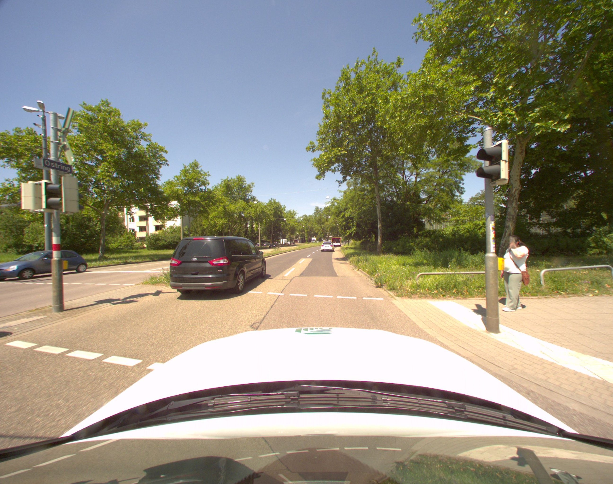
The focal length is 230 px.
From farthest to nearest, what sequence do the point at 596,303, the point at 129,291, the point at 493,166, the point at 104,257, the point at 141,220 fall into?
the point at 141,220
the point at 104,257
the point at 129,291
the point at 596,303
the point at 493,166

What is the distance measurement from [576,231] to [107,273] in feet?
81.2

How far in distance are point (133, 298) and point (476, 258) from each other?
37.8ft

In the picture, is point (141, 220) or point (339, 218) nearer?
point (339, 218)

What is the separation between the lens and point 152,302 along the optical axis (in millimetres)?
5584

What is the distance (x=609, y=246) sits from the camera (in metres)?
10.6

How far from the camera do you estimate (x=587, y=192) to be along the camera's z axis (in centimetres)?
1247

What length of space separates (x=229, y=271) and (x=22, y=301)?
5.46m

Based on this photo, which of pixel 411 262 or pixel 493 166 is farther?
pixel 411 262

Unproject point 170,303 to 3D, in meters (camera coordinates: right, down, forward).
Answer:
(-3.37, 1.48, 5.50)

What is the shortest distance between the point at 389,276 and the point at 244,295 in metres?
4.52

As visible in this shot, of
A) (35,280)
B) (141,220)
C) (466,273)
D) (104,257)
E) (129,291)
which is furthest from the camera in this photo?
(141,220)

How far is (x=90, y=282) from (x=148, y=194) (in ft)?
70.5

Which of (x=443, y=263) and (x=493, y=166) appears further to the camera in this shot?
(x=443, y=263)

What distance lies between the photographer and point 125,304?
18.0 feet

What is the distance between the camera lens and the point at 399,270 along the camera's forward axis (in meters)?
7.98

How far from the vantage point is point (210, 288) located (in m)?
5.20

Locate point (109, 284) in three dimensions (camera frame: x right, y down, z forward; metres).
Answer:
(-6.96, 1.51, 7.95)

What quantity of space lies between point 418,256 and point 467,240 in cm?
447

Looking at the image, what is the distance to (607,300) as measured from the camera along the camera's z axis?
15.2ft

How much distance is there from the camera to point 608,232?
1058 cm

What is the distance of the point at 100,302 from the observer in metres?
5.54

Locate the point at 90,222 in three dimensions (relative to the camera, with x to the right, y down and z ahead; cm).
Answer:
(-3212, -255, 3339)
